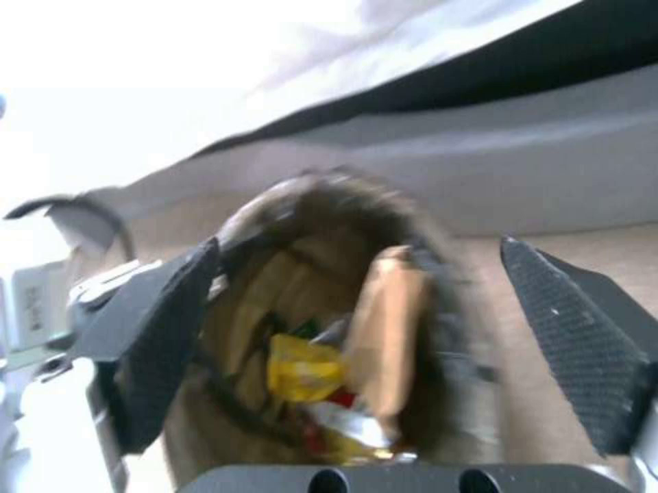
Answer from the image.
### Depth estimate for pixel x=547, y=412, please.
About 0.42 m.

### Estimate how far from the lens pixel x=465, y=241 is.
About 0.52 m.

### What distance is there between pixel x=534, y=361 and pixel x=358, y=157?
About 0.32 m.

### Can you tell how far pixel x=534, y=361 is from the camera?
About 0.44 m.

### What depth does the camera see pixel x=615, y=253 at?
About 0.42 m.

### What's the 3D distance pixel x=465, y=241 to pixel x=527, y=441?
About 0.22 m.

